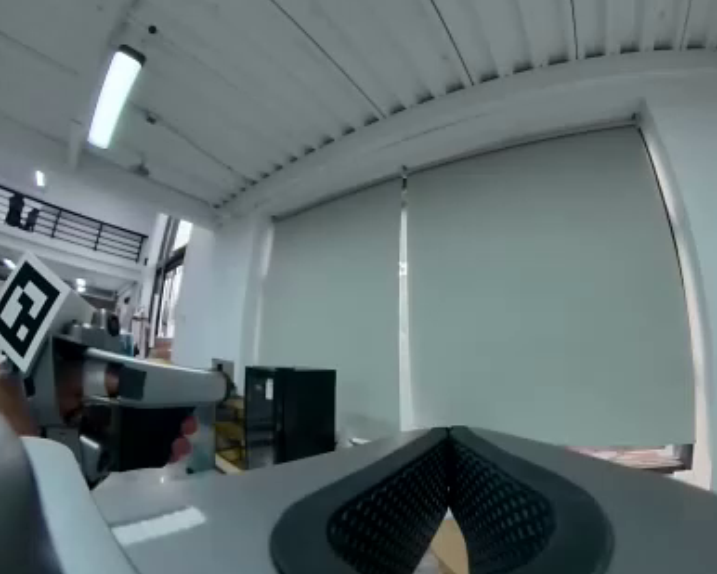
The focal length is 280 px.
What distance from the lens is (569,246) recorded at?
126.8 cm

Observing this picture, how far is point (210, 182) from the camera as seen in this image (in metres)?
3.267

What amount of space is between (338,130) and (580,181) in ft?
6.419

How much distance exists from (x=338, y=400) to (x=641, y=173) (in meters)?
2.638

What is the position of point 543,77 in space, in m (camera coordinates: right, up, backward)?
(1.054, 1.366, -1.259)

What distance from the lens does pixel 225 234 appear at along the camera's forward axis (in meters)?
3.710

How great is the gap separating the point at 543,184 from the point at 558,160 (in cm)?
20.9

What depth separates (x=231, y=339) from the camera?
119.33 inches

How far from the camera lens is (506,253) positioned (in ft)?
4.990

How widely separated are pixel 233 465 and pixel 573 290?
296.9 centimetres

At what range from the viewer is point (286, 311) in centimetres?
281.1

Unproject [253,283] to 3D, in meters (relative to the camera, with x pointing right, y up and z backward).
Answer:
(-1.130, 0.041, -3.109)

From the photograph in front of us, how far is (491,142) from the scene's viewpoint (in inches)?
67.15

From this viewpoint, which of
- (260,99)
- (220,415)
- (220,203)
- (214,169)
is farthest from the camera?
(220,203)

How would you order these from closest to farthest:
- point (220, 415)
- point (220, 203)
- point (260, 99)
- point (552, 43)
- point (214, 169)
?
1. point (552, 43)
2. point (260, 99)
3. point (220, 415)
4. point (214, 169)
5. point (220, 203)

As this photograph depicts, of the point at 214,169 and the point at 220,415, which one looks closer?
the point at 220,415

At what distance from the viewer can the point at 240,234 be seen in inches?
133.91

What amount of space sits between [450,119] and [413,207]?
691mm

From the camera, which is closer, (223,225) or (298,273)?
(298,273)

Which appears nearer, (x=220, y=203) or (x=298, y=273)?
(x=298, y=273)

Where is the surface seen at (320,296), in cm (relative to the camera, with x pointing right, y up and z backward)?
(-33.3, -8.0, -252.7)

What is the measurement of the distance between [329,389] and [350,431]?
636mm

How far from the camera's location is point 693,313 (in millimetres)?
715
